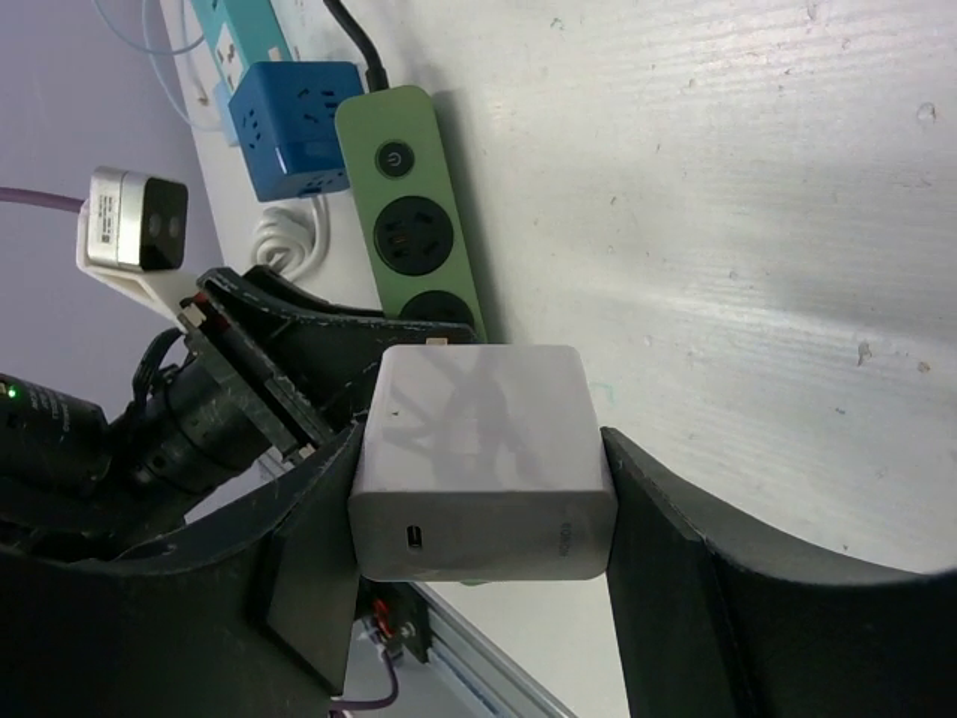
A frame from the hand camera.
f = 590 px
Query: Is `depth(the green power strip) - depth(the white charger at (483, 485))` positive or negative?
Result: positive
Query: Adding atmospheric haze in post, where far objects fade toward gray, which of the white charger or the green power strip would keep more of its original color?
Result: the white charger
